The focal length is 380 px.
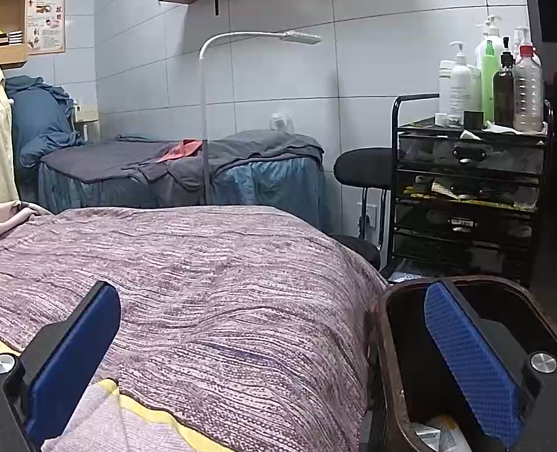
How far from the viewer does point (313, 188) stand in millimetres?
1316

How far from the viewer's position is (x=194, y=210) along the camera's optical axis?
0.642 meters

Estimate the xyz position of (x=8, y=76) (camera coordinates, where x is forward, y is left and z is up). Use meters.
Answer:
(2.207, 2.073, 1.074)

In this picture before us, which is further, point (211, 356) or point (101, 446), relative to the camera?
point (211, 356)

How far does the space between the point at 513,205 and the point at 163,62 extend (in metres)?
2.091

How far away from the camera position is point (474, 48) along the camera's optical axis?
3.286 ft

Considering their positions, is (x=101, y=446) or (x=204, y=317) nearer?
(x=101, y=446)

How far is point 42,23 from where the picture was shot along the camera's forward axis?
234.3 cm

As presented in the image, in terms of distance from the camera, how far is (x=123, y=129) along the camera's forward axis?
2.636 m

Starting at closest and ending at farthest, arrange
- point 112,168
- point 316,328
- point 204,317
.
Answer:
point 316,328 → point 204,317 → point 112,168

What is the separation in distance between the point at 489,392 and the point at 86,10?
11.691ft

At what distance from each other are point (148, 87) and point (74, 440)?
8.067ft

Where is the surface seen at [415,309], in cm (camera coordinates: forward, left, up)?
(48.1, -18.3, -11.6)

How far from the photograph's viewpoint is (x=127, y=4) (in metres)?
2.252

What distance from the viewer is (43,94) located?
2315 millimetres

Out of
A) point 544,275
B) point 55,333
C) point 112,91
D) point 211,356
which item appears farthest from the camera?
point 112,91

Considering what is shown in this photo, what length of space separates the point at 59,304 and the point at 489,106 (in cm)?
90.0

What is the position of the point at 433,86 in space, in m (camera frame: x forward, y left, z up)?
(1.139, -0.524, 0.456)

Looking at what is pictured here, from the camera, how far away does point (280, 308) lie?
13.47 inches

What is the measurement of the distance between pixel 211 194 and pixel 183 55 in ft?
4.238

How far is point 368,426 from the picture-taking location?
32.7 cm

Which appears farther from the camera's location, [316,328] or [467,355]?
[316,328]

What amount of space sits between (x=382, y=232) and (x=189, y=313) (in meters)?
0.940
